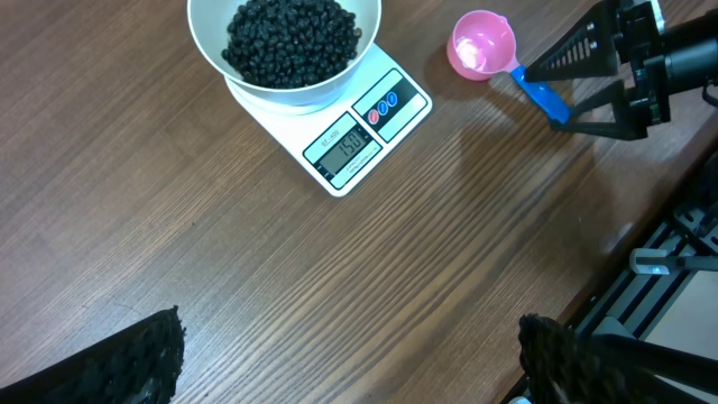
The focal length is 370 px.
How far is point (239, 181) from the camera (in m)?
0.39
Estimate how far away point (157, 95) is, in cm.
40.0
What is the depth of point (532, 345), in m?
0.10
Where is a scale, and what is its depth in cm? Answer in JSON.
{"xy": [340, 138], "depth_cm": 38.0}
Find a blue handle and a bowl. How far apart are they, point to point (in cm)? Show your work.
Blue handle: pixel (540, 91), depth ≈ 39.7 cm
Bowl: pixel (215, 18), depth ≈ 34.4 cm
Difference in the image plane ≈ 33.9 cm
Depth difference = 39.7 − 34.4 = 5.3 cm
Total distance = √(difference in the image plane² + depth difference²) = √(33.9² + 5.3²) = 34.3 cm
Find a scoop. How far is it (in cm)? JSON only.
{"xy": [482, 40], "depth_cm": 41.2}
